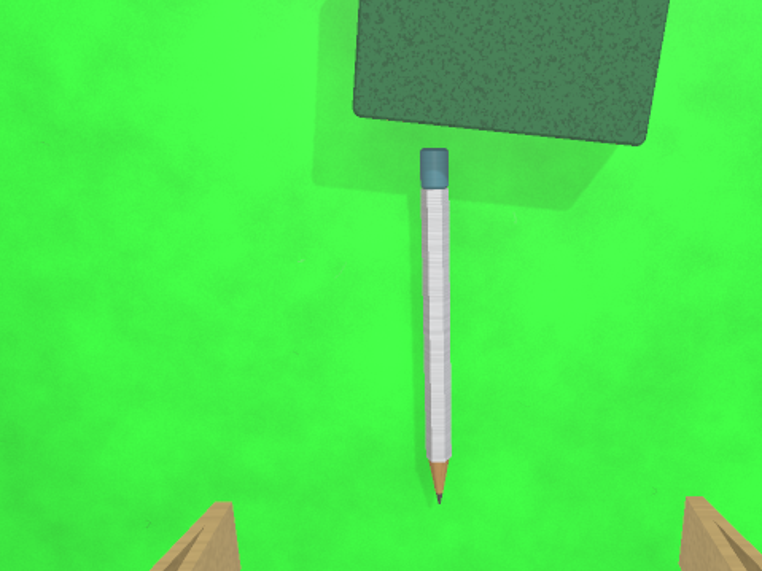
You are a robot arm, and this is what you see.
[request] In a straight line, how far is the pencil from the fingertips in inches? Return JSON.
[reply] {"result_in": 4.7}
[request] What 3D move, in the hand's own frame, puts the fingertips on the sponge in inches? Return JSON. Use signs: + is right and down and forward.
[reply] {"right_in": 0.7, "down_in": -4.2, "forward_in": 4.2}
[request] What side-to-side motion aligns the claw with the spot at pixel [385, 404] in inches? Return JSON. Positive means right.
[reply] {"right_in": -1.2}
[request] gripper pushed 3 in where it points... still short of the spot at pixel [385, 404]? Return JSON.
[reply] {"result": true}
